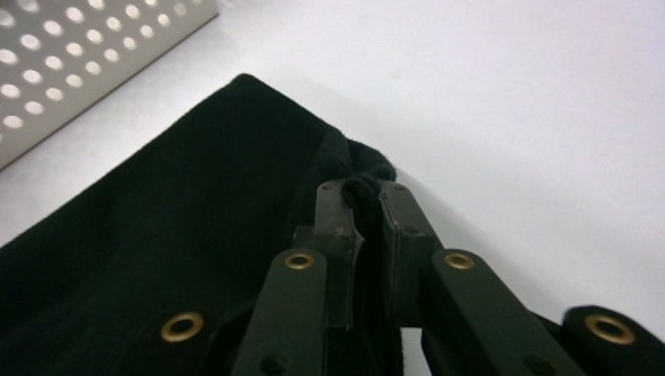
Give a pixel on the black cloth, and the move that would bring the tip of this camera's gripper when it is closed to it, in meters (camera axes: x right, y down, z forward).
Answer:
[179, 227], offset (-0.085, 0.014, 0.059)

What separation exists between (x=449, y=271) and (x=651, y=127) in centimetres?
16.9

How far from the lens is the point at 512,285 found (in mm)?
141

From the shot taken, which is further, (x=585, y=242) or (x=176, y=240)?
(x=176, y=240)

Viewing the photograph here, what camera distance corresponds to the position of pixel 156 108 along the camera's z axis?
23.5 cm

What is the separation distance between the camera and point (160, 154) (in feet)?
0.625

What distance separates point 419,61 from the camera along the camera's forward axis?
211 millimetres

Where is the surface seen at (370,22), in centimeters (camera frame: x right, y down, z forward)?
(2.7, -11.5, 23.8)

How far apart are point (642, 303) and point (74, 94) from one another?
1.093ft

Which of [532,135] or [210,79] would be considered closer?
[532,135]

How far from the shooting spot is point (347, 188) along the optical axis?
0.339 ft

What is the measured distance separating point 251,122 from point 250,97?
18mm

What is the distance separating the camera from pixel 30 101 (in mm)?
218

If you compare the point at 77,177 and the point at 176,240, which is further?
the point at 77,177

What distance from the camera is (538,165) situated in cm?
16.4

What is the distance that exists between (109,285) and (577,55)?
27.7cm

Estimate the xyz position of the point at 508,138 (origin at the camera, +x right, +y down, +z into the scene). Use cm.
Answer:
(9.1, -2.5, 17.4)

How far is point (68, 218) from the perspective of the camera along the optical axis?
0.174 m
